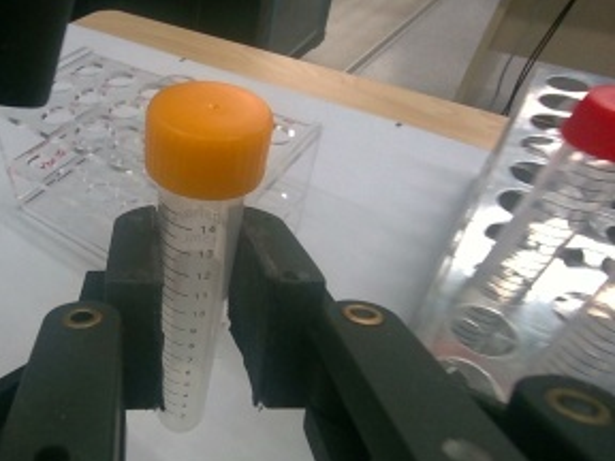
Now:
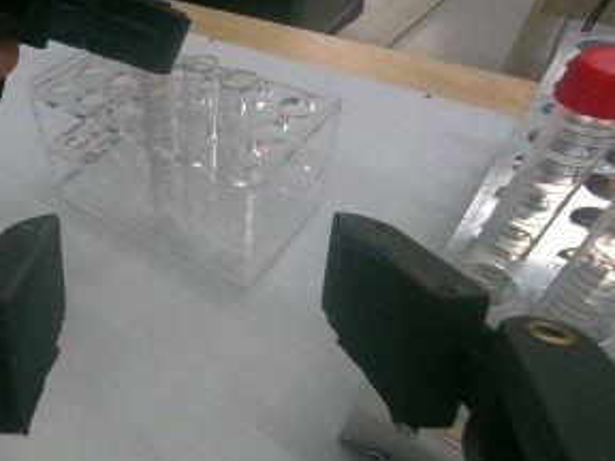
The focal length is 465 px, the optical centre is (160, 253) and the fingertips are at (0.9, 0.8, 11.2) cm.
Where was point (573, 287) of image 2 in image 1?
[582, 341]
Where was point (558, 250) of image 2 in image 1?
[556, 296]
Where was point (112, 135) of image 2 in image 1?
[78, 156]
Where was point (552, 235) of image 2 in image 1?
[549, 280]
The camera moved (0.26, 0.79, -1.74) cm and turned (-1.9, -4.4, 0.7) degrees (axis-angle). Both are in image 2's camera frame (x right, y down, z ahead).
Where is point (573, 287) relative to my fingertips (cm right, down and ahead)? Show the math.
Same point in image 1: (582, 341)
Lens distortion: small
With the camera's turn undone = (582, 341) rotated by (1.9, 4.4, -0.7) degrees = (650, 326)
Shift in x = 650 - 573 = 77 px
Pixels from centre = 650 - 160 = 490 px
Depth = (focal length × move right - pixels from centre × move ahead) / shift = (465 × 0.26 - 490 × (-1.74)) / 77 = (120.9 - (-852.6)) / 77 = 973.5 / 77 = 12.6 cm
Right of the camera = (x - centre x) × depth / focal length = (573 - 160) × 12.6 / 465 = 11.2 cm
Down from the camera = (y - centre y) × depth / focal length = (287 - 253) × 12.6 / 465 = 0.9 cm
Offset = (right, down, depth) - fingertips = (11.2, 0.9, 12.6) - (0.9, 0.8, 11.2) = (10.3, 0.1, 1.4) cm
Between the fingers? no
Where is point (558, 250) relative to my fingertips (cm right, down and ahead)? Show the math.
Same point in image 1: (556, 296)
Lens distortion: small
With the camera's turn undone = (556, 296) rotated by (1.9, 4.4, -0.7) degrees = (621, 278)
Shift in x = 621 - 558 = 63 px
Pixels from centre = 621 - 160 = 461 px
Depth = (focal length × move right - pixels from centre × move ahead) / shift = (465 × 0.26 - 461 × (-1.74)) / 63 = (120.9 - (-802.14)) / 63 = 923.04 / 63 = 14.7 cm
Right of the camera = (x - centre x) × depth / focal length = (558 - 160) × 14.7 / 465 = 12.6 cm
Down from the camera = (y - centre y) × depth / focal length = (250 - 253) × 14.7 / 465 = -0.1 cm
Offset = (right, down, depth) - fingertips = (12.6, -0.1, 14.7) - (0.9, 0.8, 11.2) = (11.7, -0.9, 3.5) cm
Between the fingers? no
